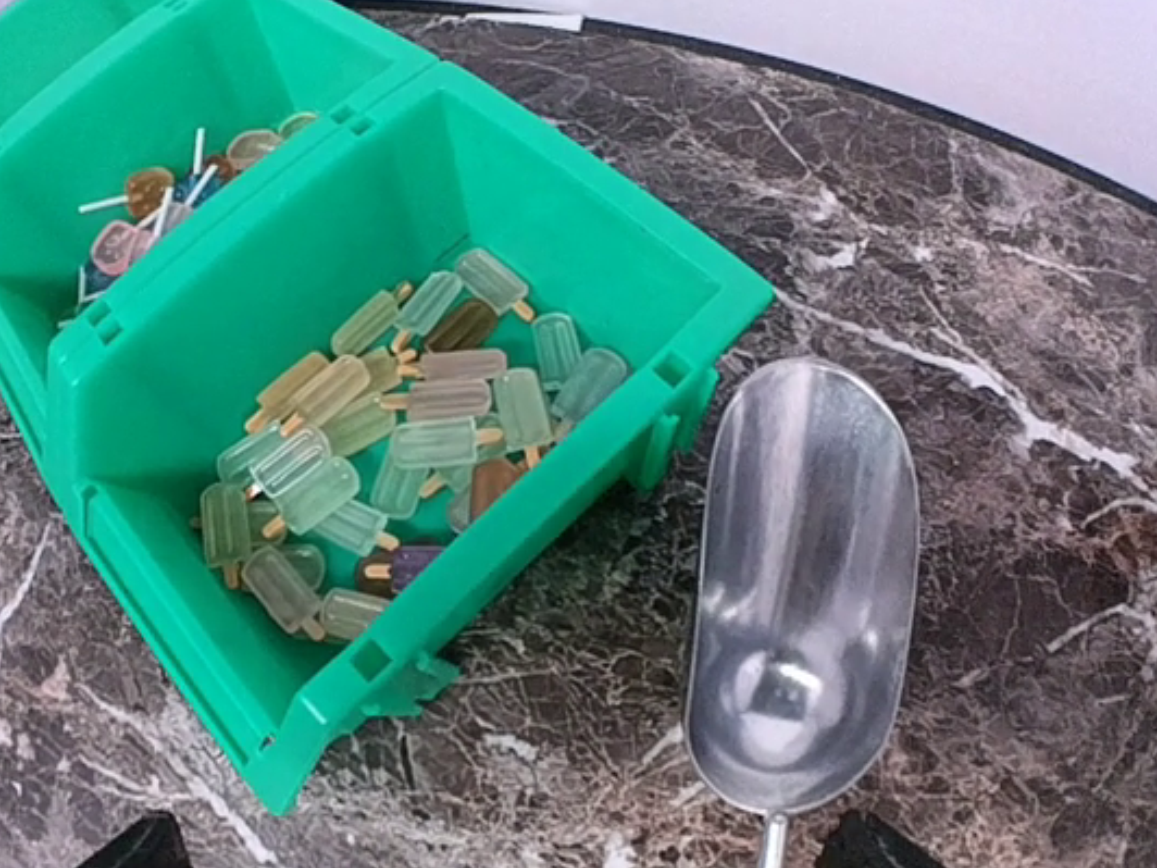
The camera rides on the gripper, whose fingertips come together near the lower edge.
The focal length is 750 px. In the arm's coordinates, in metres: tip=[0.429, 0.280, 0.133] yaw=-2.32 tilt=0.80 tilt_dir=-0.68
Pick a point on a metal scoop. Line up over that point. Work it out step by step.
Metal scoop: at (812, 527)
Where the gripper would land: (537, 803)
Error right in the picture ~ 0.070 m
Error up in the picture ~ 0.066 m
Picture right, in the arm's axes = (cos(yaw), sin(yaw)) = (cos(-2.32), sin(-2.32)) = (-0.681, -0.732)
Picture up, in the arm's axes = (-sin(yaw), cos(yaw)) = (0.732, -0.681)
Move = error right * picture right + error up * picture up = 0.070 * (-0.681, -0.732) + 0.066 * (0.732, -0.681) = (0.001, -0.096) m
Goal = tip + move = (0.429, 0.280) + (0.001, -0.096) = (0.430, 0.184) m
Length of the move = sqrt(0.001**2 + (-0.096)**2) = 0.096 m
Lined up already (within 0.02 m)? 0.096 >= 0.02, so no
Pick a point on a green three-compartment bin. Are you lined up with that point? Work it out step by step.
Green three-compartment bin: at (92, 83)
Where the gripper would land: (537, 803)
Error right in the picture ~ -0.155 m
Error up in the picture ~ 0.230 m
Picture right, in the arm's axes = (cos(yaw), sin(yaw)) = (cos(-2.32), sin(-2.32)) = (-0.681, -0.732)
Picture up, in the arm's axes = (-sin(yaw), cos(yaw)) = (0.732, -0.681)
Move = error right * picture right + error up * picture up = -0.155 * (-0.681, -0.732) + 0.230 * (0.732, -0.681) = (0.274, -0.043) m
Goal = tip + move = (0.429, 0.280) + (0.274, -0.043) = (0.703, 0.237) m
Length of the move = sqrt(0.274**2 + (-0.043)**2) = 0.277 m
Lined up (within 0.02 m)? 0.277 >= 0.02, so no
